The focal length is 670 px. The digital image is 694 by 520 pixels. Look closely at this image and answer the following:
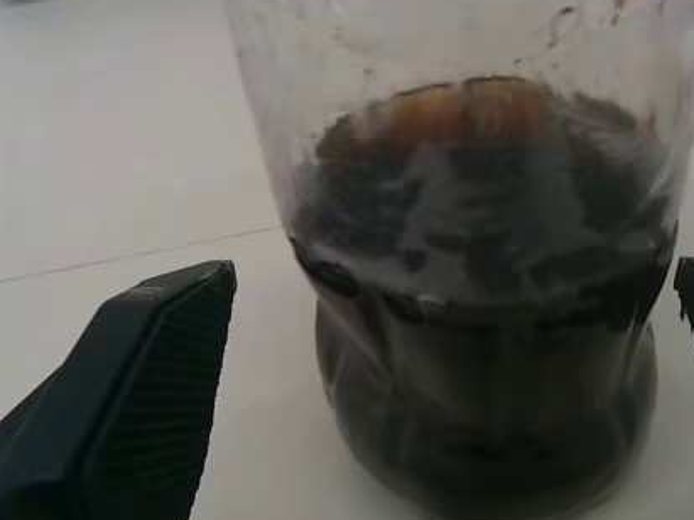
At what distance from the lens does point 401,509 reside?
4.98 inches

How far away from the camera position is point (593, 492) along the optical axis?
114 millimetres

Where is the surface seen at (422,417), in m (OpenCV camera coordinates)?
(0.012, 0.025, 0.106)

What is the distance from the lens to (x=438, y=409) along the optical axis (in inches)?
4.07

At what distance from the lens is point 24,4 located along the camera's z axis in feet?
1.236

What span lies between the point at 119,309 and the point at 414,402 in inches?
1.90

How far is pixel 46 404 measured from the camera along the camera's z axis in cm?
6.6

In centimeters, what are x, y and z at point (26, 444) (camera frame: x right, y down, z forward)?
(-2.8, 1.6, 6.2)

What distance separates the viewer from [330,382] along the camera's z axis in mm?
122

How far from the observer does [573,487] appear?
0.109 meters

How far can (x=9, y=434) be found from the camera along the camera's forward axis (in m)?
0.065

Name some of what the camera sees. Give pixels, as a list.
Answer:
- dark drink (482, 255)
